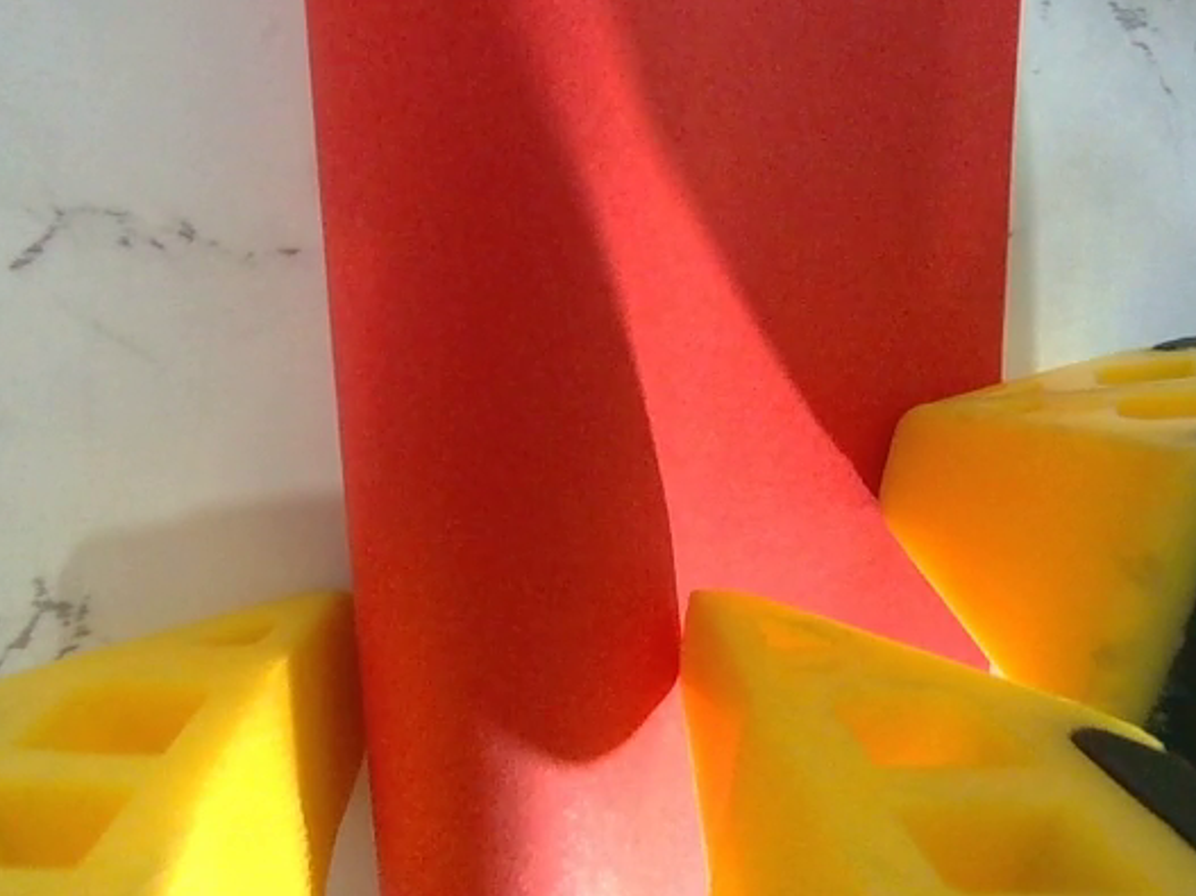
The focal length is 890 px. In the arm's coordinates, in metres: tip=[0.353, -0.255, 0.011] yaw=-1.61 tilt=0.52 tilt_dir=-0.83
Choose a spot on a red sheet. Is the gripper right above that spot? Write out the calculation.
Red sheet: pixel (661, 82)
Where the gripper would land: (514, 633)
Gap right in the picture: about 0.016 m
Gap up in the picture: about 0.058 m
Picture right, in the arm's axes = (cos(yaw), sin(yaw)) = (cos(-1.61), sin(-1.61)) = (-0.039, -0.999)
Picture up, in the arm's axes = (-sin(yaw), cos(yaw)) = (0.999, -0.039)
Move = gap right * picture right + gap up * picture up = 0.016 * (-0.039, -0.999) + 0.058 * (0.999, -0.039) = (0.057, -0.018) m
Goal = tip + move = (0.353, -0.255) + (0.057, -0.018) = (0.410, -0.273) m
Distance to move = sqrt(0.057^2 + (-0.018)^2) = 0.060 m
Lined up (within 0.02 m)? 0.060 >= 0.02, so no
